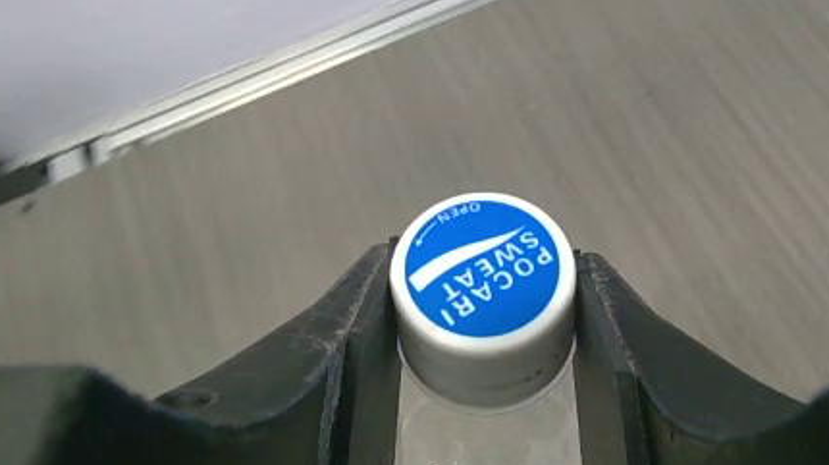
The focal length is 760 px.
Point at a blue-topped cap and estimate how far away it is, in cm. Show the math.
Position in the image: (484, 267)
Edges: (482, 193), (482, 406)
Apparent size = 406 - 193 = 213 px
Actual size ≈ 3.4 cm
Depth = focal length * actual size / apparent size = 760 * 3.4 / 213 = 12.1 cm
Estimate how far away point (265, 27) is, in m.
0.534
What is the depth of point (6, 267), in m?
0.448
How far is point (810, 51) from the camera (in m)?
0.466
